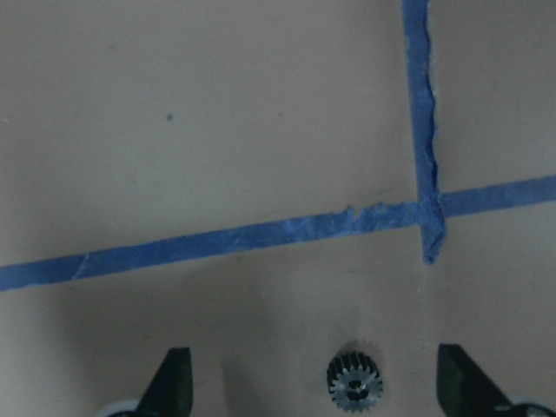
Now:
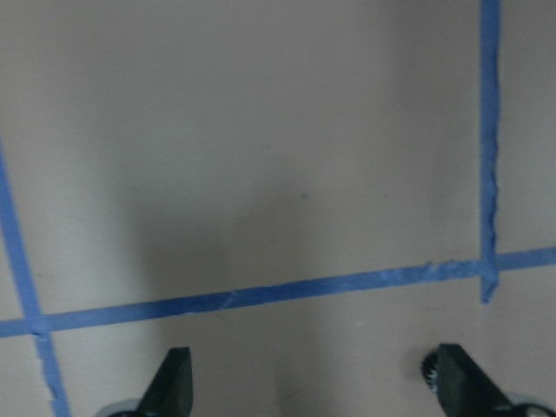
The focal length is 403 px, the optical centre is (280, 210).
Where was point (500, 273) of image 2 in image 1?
[448, 220]
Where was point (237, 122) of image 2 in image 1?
[70, 17]
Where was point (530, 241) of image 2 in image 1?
[486, 174]
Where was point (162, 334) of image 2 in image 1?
[0, 314]
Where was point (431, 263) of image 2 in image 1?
[352, 208]
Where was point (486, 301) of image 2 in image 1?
[430, 259]
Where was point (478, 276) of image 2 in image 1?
[417, 225]
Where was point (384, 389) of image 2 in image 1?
[302, 384]
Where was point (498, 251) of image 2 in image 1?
[442, 189]
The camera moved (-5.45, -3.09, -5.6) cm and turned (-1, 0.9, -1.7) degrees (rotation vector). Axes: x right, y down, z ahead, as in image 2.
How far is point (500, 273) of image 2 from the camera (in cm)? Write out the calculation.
Same point in image 1: (448, 220)
Lens distortion: small
With the camera's turn undone = (448, 220) rotated by (1, -0.9, 1.7) degrees = (440, 218)
Shift in x = 440 - 500 = -60 px
Pixels from centre = 440 - 280 = 160 px
Depth = (focal length · move right - pixels from centre · move ahead) / shift = (403 · (-5.45) - 160 · (-5.6)) / (-60) = (-2196.35 - (-896)) / (-60) = -1300.35 / (-60) = 21.7 cm
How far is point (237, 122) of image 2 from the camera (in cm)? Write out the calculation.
Same point in image 1: (70, 17)
Lens distortion: small
With the camera's turn undone = (70, 17) rotated by (1, -0.9, 1.7) degrees = (66, 0)
Shift in x = 66 - 237 = -171 px
Pixels from centre = 66 - 280 = -214 px
Depth = (focal length · move right - pixels from centre · move ahead) / shift = (403 · (-5.45) - (-214) · (-5.6)) / (-171) = (-2196.35 - 1198.4) / (-171) = -3394.75 / (-171) = 19.9 cm
